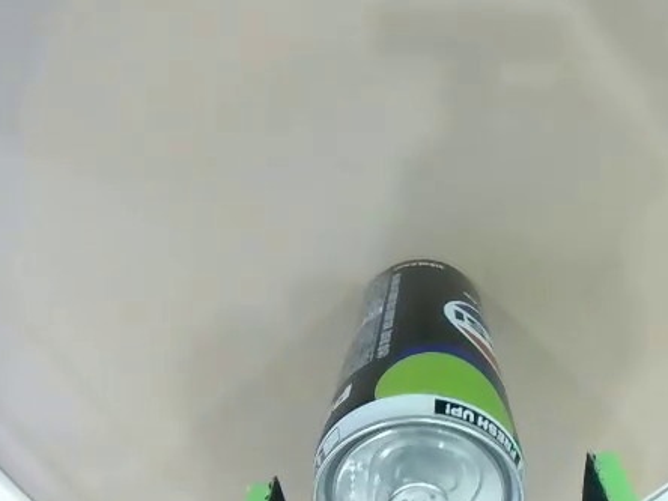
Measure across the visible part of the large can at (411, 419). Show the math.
True size ~ 4.7 cm
Endpoints: (328, 419), (510, 419)
Apparent size = 510 - 328 = 182 px
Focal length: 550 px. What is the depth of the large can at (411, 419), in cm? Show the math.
Distance from the camera = focal length * true size / apparent size = 550 * 4.7 / 182 = 14.2 cm
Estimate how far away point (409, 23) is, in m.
0.211
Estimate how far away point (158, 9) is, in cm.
20.8
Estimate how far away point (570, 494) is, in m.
0.296
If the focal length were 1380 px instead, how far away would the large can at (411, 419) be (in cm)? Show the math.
Distance from the camera = focal length * true size / apparent size = 1380 * 4.7 / 182 = 35.6 cm
